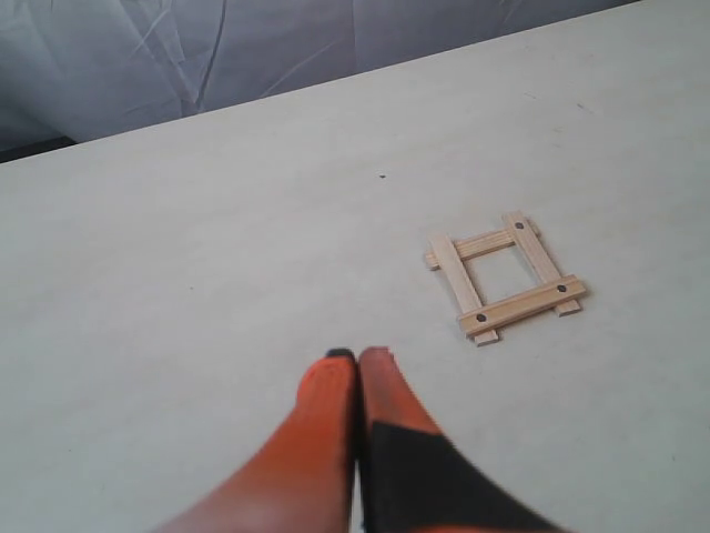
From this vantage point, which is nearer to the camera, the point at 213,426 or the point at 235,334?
the point at 213,426

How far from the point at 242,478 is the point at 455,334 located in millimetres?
383

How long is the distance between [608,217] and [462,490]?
0.51 metres

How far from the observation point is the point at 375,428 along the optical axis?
0.277ft

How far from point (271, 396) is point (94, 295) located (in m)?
0.19

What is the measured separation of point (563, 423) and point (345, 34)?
60.6cm

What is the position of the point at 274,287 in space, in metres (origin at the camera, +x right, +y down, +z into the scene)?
(-0.068, 0.039, 0.474)

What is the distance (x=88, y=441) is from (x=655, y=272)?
0.47 meters

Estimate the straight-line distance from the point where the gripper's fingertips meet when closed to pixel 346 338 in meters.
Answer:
0.32

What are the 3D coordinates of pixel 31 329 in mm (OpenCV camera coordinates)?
(-264, 72, 454)

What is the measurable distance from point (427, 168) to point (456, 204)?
60 mm

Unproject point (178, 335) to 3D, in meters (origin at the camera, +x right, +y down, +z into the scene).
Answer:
(-0.142, 0.077, 0.445)

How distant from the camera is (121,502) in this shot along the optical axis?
0.36m

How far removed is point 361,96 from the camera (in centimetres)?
66.2

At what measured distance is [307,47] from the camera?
78.4cm

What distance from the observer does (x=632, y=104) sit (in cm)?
63.1

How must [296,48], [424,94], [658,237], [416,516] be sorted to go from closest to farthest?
[416,516] → [658,237] → [424,94] → [296,48]

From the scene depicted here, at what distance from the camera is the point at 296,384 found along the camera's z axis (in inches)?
16.26

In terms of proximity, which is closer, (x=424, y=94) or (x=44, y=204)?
(x=44, y=204)

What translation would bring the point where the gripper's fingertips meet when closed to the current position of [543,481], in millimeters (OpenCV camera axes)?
(124, 126, 243)

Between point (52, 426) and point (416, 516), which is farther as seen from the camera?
point (52, 426)

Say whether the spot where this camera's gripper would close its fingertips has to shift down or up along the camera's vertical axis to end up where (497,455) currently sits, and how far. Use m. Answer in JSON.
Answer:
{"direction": "down", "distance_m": 0.114}

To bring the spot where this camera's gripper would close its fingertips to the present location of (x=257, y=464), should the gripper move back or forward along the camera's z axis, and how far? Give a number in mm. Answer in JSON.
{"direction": "back", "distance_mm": 46}

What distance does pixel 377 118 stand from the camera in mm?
630

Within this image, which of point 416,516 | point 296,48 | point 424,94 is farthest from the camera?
point 296,48

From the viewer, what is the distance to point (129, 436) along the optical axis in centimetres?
39.1

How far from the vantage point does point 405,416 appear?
0.09 meters
